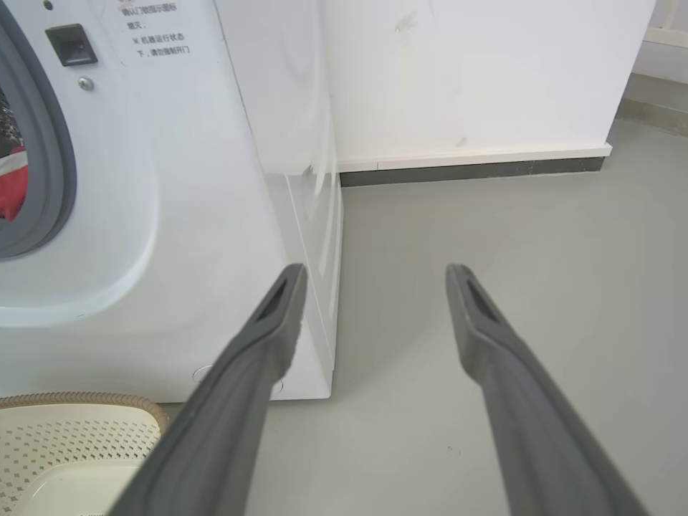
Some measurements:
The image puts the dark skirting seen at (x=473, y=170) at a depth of 89.0cm.
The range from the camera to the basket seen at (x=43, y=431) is 45.6cm.
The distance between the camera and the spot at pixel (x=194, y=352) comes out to 42.7cm.
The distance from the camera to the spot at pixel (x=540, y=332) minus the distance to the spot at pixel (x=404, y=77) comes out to -18.4cm.
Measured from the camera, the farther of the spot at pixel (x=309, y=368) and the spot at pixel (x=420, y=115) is the spot at pixel (x=420, y=115).
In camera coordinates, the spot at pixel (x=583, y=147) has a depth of 82.2cm.
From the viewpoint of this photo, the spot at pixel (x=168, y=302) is 36.1cm away.
